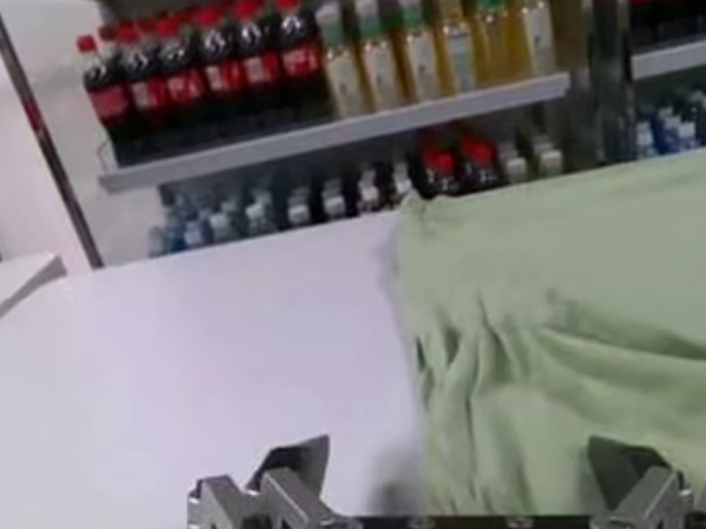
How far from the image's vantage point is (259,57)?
1254 mm

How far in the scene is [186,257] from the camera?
49.5cm

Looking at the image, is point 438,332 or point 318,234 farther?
point 318,234

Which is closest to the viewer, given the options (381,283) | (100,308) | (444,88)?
(381,283)

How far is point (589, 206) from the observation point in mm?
401

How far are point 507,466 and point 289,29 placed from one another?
45.08 inches

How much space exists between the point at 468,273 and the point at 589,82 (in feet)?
2.990

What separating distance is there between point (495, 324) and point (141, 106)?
1132mm

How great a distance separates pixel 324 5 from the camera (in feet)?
4.197

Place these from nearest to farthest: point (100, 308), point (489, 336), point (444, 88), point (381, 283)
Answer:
1. point (489, 336)
2. point (381, 283)
3. point (100, 308)
4. point (444, 88)

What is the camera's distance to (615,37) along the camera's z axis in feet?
3.582

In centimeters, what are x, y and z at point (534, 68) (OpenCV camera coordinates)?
(33.7, -36.3, 123.3)

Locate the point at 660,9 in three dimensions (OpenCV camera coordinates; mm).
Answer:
(563, -467, 1196)

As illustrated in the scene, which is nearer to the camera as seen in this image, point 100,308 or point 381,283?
point 381,283

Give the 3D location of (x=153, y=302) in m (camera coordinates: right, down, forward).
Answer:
(-0.123, 0.024, 0.432)

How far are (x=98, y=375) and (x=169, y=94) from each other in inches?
39.89

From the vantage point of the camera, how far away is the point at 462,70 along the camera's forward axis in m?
1.239

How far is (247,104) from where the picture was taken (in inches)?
50.98

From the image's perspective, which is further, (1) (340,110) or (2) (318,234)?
(1) (340,110)

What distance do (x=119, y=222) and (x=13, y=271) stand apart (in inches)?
36.64

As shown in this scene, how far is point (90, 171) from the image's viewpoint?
4.384 ft

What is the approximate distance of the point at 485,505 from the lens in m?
0.205

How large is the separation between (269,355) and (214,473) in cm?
8.3
